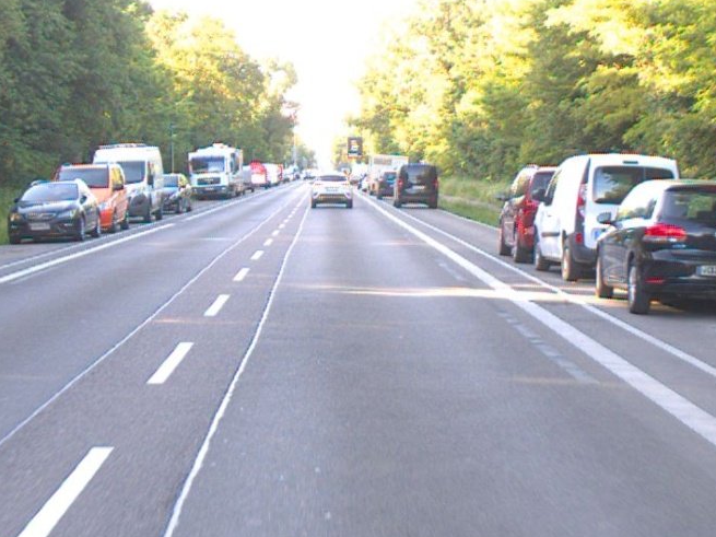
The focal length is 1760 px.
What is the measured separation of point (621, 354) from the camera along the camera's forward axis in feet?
48.6

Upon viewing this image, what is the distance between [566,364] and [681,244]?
19.7ft

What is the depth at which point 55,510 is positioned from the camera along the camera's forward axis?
7.93 metres

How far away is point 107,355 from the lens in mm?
14586

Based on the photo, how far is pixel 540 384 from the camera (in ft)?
41.1

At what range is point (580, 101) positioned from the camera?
62597mm

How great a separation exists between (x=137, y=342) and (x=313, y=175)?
2390 inches

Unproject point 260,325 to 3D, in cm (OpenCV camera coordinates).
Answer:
(-95, 52, 1728)

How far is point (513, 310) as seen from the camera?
62.8 ft

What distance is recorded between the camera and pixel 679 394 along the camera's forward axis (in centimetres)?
1221

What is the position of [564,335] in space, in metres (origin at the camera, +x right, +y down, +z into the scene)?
(1.91, 0.59, 16.37)

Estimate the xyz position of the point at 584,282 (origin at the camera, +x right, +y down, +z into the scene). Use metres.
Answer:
(3.10, 0.18, 24.26)

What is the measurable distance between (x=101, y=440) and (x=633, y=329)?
8091 millimetres

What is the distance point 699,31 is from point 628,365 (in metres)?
26.8

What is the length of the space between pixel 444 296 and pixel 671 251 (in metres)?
2.87

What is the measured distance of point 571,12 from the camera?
59.1 m

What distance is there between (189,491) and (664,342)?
8.23m

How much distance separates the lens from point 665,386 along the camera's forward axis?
41.5 ft
